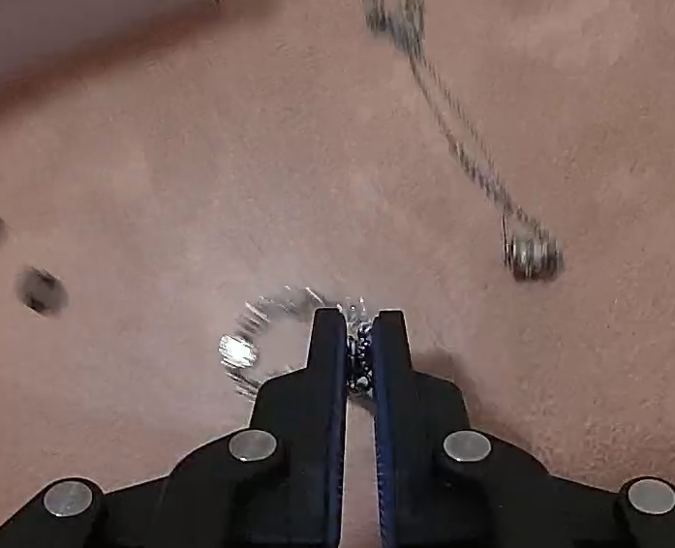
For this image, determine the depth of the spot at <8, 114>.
205mm, roughly.
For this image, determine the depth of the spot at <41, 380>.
170mm, roughly.
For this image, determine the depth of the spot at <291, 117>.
176mm, roughly.
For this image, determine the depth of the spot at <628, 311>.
141mm, roughly.
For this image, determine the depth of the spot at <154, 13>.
195mm, roughly.
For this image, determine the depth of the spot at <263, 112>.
178mm, roughly.
